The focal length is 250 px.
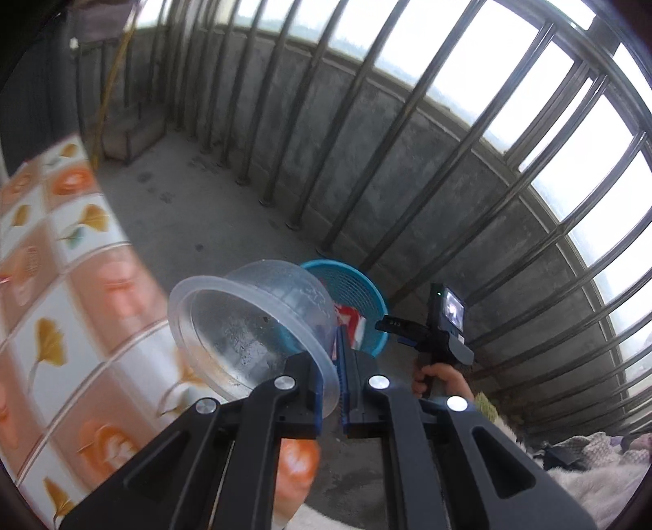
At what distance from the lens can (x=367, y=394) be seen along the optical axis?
0.239 ft

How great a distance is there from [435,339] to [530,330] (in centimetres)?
65.6

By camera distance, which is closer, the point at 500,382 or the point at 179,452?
the point at 179,452

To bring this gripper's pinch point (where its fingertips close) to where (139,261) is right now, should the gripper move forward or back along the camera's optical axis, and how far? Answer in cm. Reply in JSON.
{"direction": "forward", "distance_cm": 7.4}

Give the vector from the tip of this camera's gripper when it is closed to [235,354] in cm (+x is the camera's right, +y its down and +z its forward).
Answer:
(-5.6, 1.5, 1.2)

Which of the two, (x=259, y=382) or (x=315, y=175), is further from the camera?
(x=315, y=175)

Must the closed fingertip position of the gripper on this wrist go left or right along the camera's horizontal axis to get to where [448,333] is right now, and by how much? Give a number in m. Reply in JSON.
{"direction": "right", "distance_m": 0.132}

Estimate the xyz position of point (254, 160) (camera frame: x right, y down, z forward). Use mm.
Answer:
(-274, -439, 863)

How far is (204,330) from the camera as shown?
13.6cm

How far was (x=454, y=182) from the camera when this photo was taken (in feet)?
1.832

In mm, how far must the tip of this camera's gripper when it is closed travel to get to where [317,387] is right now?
52

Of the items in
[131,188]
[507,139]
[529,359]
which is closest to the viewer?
[507,139]

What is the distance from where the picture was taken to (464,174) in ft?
1.726

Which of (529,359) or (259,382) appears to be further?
(529,359)

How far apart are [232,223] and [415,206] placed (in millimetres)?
614

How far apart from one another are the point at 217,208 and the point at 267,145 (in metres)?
0.296

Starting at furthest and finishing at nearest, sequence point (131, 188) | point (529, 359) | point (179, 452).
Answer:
1. point (131, 188)
2. point (529, 359)
3. point (179, 452)

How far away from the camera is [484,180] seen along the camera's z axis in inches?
19.86

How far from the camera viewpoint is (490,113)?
1.171 feet

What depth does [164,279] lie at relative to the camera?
0.634 m

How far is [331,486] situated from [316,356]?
26.66 inches

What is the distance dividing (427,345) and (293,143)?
0.732m

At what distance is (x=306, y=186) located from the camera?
2.623 ft

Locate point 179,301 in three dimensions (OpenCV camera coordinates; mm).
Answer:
(-70, 13, 104)

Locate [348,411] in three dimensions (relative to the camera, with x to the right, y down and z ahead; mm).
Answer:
(7, 42, 68)

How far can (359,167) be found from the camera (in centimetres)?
67.5

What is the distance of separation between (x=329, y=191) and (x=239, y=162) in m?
0.436
